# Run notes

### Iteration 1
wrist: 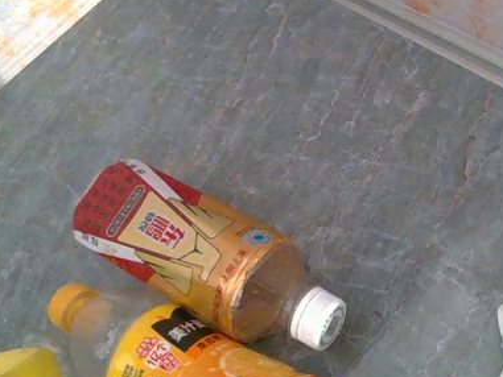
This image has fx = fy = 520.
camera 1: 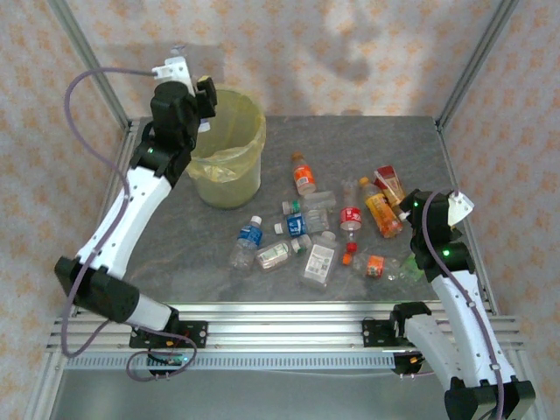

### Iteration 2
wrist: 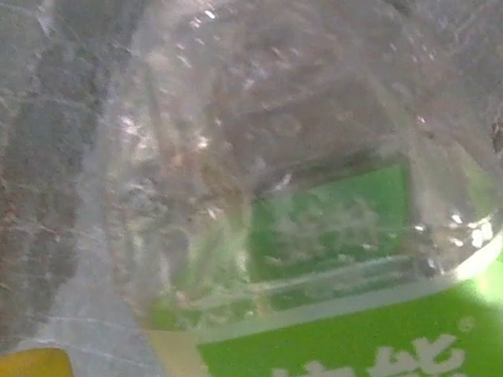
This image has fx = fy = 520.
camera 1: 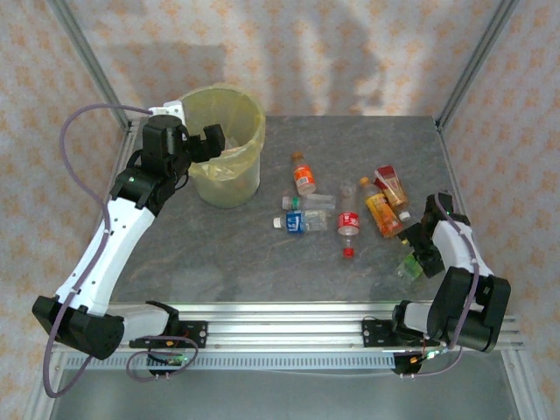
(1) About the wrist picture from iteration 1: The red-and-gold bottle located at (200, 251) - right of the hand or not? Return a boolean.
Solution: False
